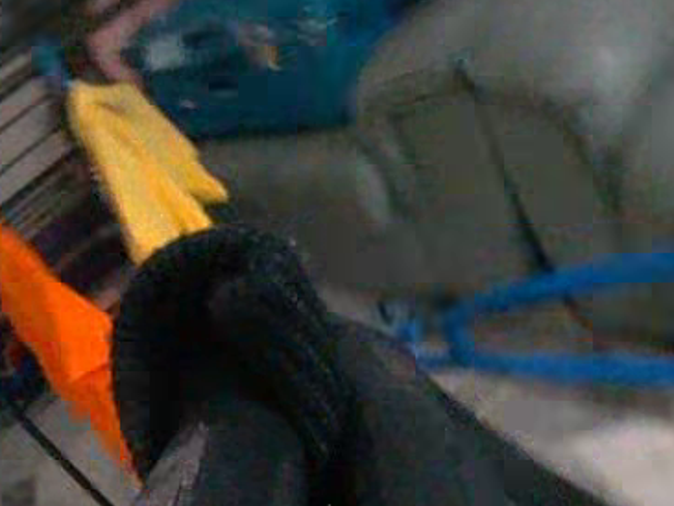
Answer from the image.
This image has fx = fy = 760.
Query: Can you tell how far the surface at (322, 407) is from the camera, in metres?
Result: 0.071
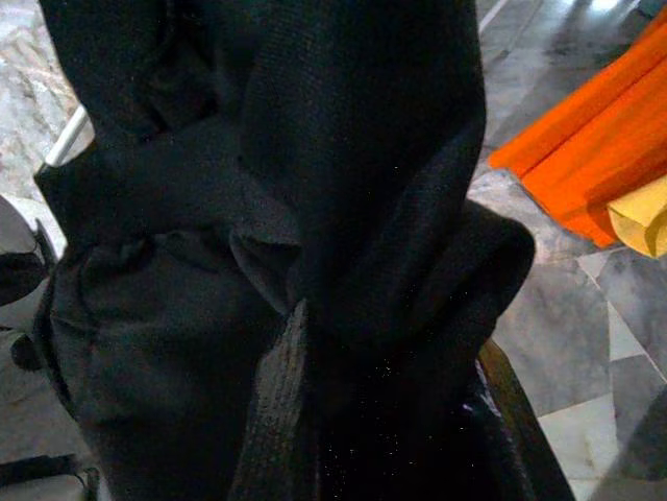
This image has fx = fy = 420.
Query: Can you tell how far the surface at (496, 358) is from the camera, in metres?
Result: 0.067
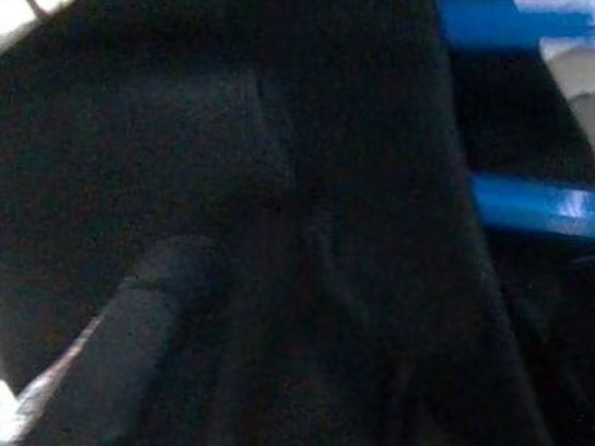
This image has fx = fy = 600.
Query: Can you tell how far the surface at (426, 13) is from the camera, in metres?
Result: 0.099
